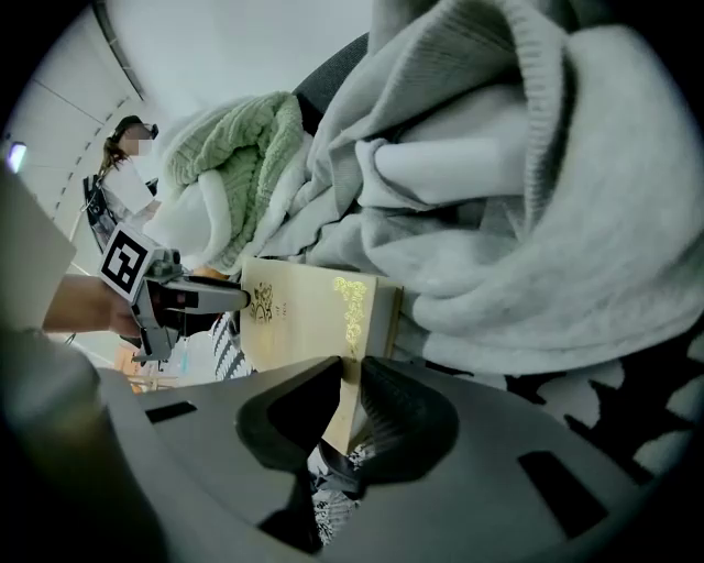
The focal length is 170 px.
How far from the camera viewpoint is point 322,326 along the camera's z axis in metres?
0.123

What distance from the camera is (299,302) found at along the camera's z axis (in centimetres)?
13.5

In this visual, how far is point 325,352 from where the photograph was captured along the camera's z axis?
12.0cm
